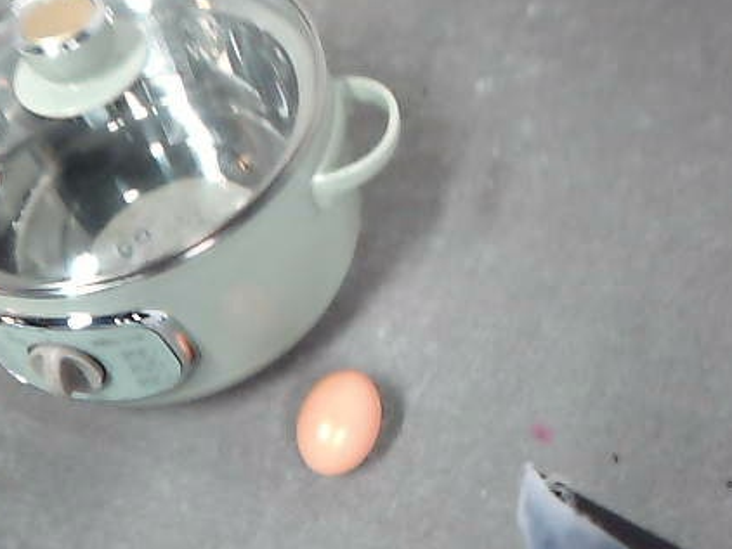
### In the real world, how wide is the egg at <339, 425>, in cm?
4

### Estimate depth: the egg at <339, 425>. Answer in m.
0.40

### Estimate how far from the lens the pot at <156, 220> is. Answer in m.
0.51

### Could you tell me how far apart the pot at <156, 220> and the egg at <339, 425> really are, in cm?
20

